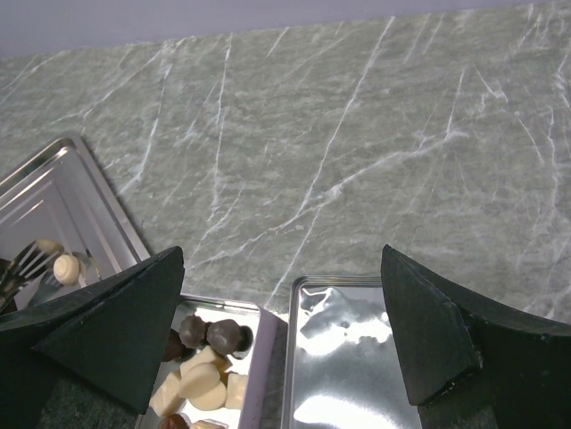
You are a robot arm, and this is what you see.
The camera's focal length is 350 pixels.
Suppose you drive the end effector forward by 100 mm. Would you still come up short of the chocolate at (x=193, y=326)?
(a) No
(b) Yes
-> (a)
What's the depth to the shiny metal container at (x=343, y=383)?
(a) 199 mm
(b) 296 mm
-> (b)
For alignment with the chocolate at (x=193, y=326), is a left correction of the hand required?
(a) Yes
(b) No
-> (a)
